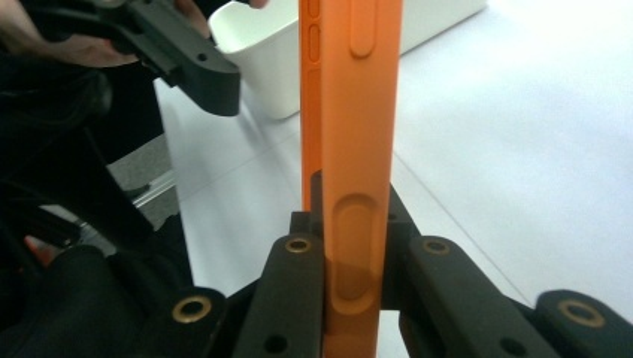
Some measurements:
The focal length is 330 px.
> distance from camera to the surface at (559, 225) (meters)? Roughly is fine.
0.21 m
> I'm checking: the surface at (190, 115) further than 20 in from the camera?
no
